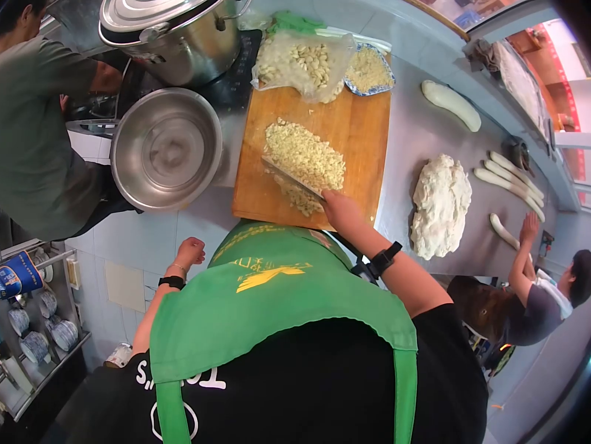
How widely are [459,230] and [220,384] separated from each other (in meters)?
0.849

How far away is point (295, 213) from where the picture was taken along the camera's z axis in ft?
2.107

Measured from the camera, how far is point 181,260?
0.526m

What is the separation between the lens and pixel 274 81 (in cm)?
52.6

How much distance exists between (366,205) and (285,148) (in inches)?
11.74

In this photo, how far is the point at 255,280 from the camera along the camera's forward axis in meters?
0.227

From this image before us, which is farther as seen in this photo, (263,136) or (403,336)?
(263,136)

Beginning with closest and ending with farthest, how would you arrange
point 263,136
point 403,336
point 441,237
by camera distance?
point 403,336
point 263,136
point 441,237

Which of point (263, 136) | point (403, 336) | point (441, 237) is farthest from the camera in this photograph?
point (441, 237)

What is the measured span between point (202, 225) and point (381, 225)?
1036 millimetres

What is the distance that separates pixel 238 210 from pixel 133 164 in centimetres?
35.0

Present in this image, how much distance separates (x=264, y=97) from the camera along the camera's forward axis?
22.83 inches

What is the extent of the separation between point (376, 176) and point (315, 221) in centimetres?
23.4

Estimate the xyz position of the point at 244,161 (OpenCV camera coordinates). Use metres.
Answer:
(-0.141, -0.170, 0.608)

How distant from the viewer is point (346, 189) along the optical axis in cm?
65.9

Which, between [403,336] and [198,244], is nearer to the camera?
[403,336]

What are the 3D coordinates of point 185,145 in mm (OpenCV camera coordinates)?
(-313, -223, 576)

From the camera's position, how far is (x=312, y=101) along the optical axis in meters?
0.547

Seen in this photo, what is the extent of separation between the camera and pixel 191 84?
488mm

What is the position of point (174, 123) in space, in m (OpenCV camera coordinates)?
(-0.346, -0.288, 0.548)

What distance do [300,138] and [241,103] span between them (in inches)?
8.09

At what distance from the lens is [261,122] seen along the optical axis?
0.593 metres
